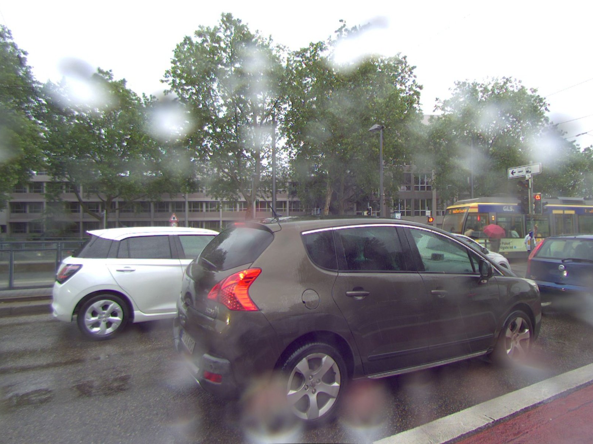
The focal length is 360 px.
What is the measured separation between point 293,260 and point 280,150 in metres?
39.5

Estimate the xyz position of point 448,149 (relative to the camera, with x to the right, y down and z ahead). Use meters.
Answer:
(18.76, -8.60, 44.02)

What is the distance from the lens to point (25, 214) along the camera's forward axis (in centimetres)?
6014

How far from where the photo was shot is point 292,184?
54465 millimetres

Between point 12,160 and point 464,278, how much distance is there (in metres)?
32.1

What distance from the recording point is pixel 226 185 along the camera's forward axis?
117ft

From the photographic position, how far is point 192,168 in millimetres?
39439

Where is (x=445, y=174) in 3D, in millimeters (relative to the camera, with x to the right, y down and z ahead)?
(17754, -5377, 42474)

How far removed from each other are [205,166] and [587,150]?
69401 millimetres

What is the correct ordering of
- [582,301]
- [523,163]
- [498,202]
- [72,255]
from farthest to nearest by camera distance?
[498,202] → [523,163] → [582,301] → [72,255]

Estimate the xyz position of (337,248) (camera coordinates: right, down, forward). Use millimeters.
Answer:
(346, 213, 3011)

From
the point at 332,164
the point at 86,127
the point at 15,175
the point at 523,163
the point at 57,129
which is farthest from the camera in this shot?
the point at 86,127

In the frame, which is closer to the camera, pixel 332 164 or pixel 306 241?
pixel 306 241

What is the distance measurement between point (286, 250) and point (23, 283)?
6.70 m

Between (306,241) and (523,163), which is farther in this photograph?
(523,163)

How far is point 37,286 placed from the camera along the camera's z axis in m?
7.57

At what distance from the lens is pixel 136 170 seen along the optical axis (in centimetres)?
4807

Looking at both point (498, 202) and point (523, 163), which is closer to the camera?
point (523, 163)

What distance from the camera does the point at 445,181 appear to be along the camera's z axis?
4569 centimetres

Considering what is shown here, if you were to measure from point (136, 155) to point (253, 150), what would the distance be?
58.7 feet

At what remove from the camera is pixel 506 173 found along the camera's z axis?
16.3 meters

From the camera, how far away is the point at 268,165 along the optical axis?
38.8m

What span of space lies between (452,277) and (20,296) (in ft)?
24.6
